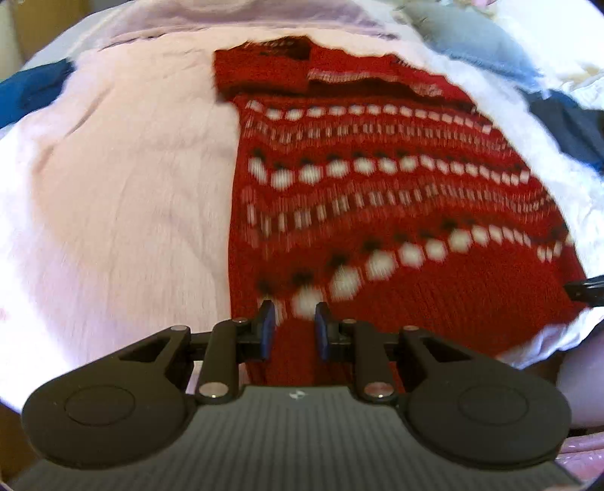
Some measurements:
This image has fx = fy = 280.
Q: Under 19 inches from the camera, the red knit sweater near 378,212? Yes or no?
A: Yes
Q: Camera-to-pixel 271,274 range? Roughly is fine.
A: 7 inches
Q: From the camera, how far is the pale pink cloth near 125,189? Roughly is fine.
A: 8 inches
